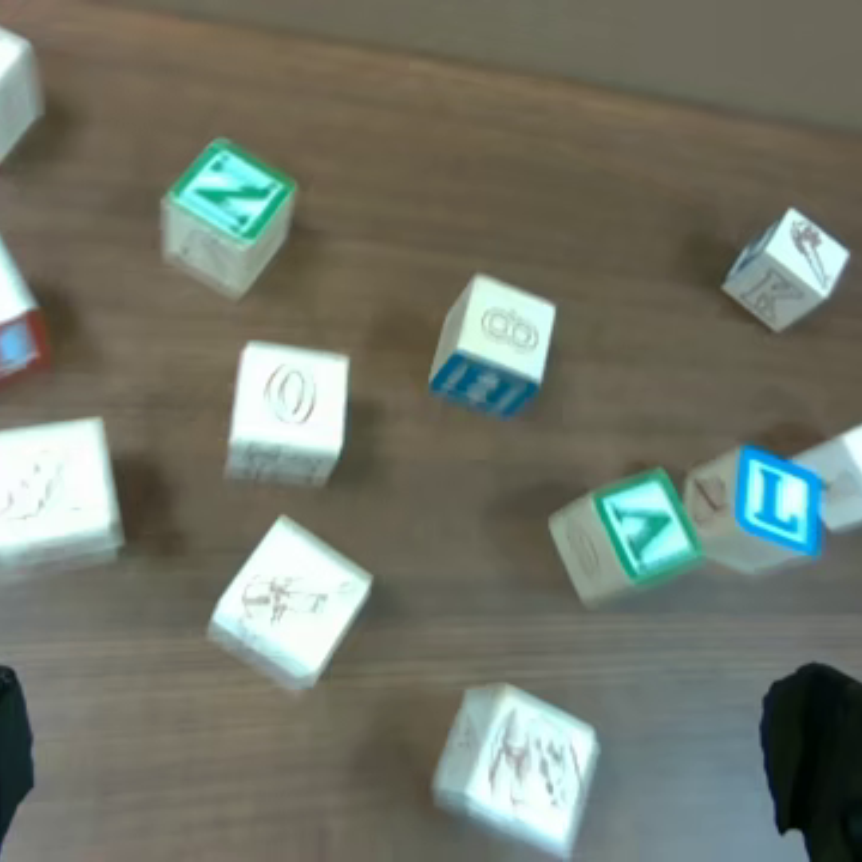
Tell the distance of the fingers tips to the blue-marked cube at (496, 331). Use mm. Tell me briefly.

The blue-marked cube at (496, 331) lies roughly 165 mm from the fingertips.

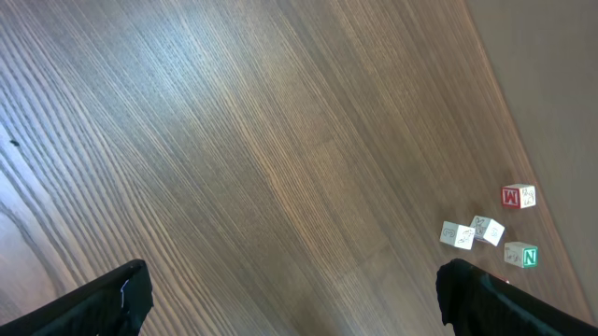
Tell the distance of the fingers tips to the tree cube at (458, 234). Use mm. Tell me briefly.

The tree cube at (458, 234) lies roughly 385 mm from the fingertips.

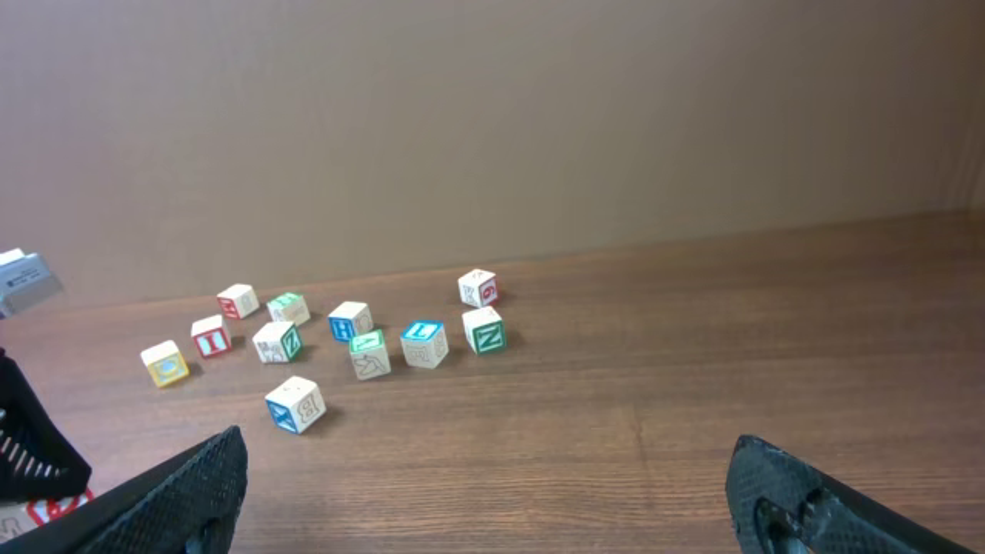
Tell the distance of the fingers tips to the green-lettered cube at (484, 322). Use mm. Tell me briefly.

The green-lettered cube at (484, 322) lies roughly 356 mm from the fingertips.

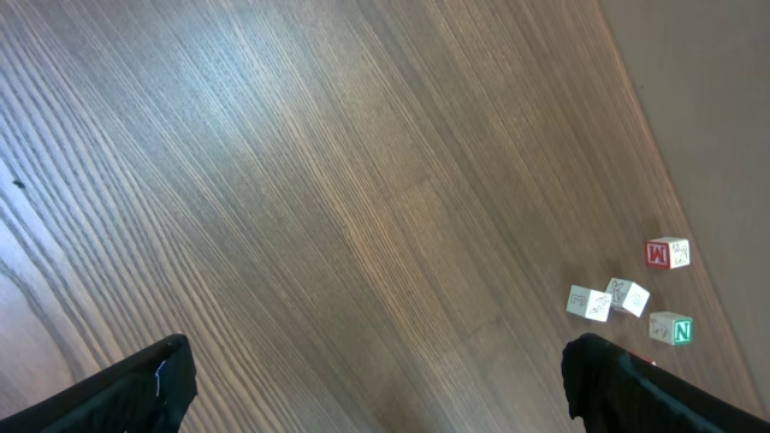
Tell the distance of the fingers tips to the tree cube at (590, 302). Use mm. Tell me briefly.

The tree cube at (590, 302) lies roughly 385 mm from the fingertips.

